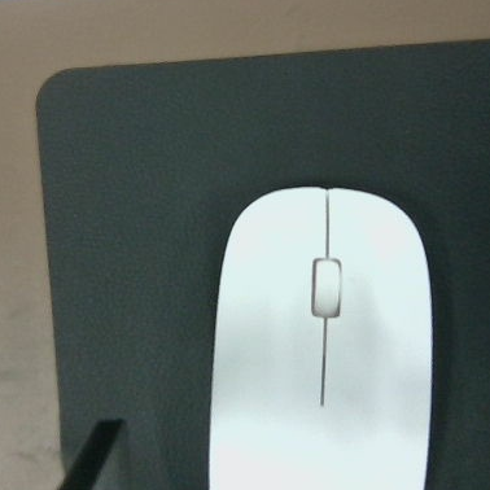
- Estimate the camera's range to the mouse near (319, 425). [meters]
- roughly 0.159 m
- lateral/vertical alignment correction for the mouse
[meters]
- 0.003 m right; 0.002 m up
